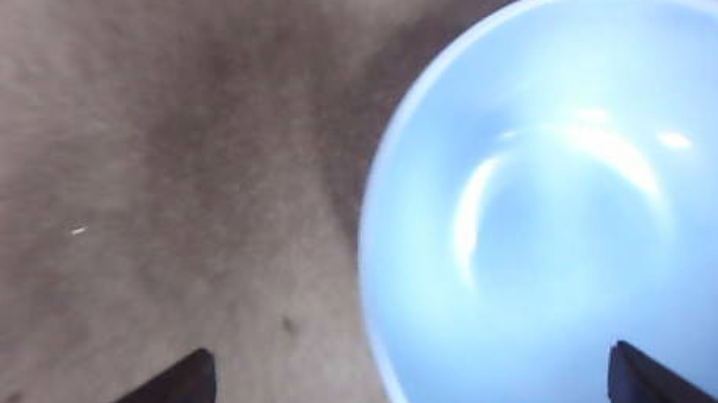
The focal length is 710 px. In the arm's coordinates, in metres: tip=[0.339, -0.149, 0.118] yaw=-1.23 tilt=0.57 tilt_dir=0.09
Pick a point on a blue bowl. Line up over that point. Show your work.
Blue bowl: at (621, 161)
Going straight down, the gripper lands at: (392, 359)
Error right in the image ≈ 0.074 m
Error up in the image ≈ 0.057 m
Image right, in the arm's axes = (cos(yaw), sin(yaw)) = (cos(-1.23), sin(-1.23)) = (0.334, -0.942)
Image up, in the arm's axes = (-sin(yaw), cos(yaw)) = (0.942, 0.334)
Move = error right * image right + error up * image up = 0.074 * (0.334, -0.942) + 0.057 * (0.942, 0.334) = (0.078, -0.051) m
Goal = tip + move = (0.339, -0.149) + (0.078, -0.051) = (0.417, -0.200) m
Distance to move = sqrt(0.078^2 + (-0.051)^2) = 0.093 m
Already lined up (within 0.02 m)? 0.093 >= 0.02, so no
